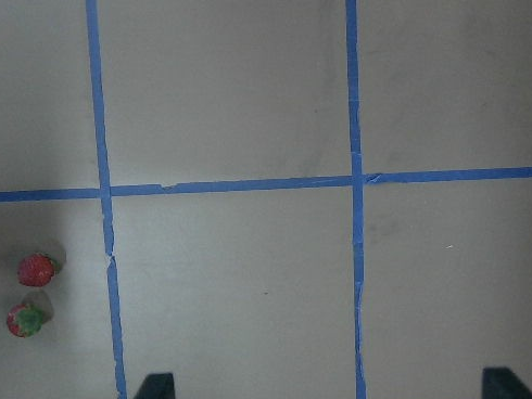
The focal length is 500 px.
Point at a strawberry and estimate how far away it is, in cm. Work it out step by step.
Pixel: (38, 269)
Edge pixels: (24, 284), (47, 256)
Size in the image = sqrt((47 - 24)^2 + (284 - 256)^2) = 36 px
Physical size: about 3.2 cm
Distance = focal length * physical size / size in the image = 500 * 3.2 / 36 = 44.4 cm
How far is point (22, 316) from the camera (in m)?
0.47
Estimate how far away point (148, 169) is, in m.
0.49
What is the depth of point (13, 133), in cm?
48.3
